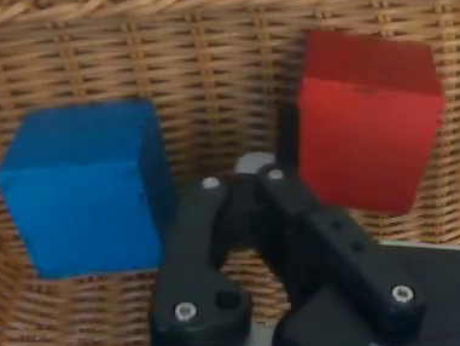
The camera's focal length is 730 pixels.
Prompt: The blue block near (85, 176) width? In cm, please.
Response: Approx. 6.6 cm

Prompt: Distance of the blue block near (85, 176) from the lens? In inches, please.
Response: Approx. 10.1 in

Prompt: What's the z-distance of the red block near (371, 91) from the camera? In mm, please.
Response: Approx. 235 mm

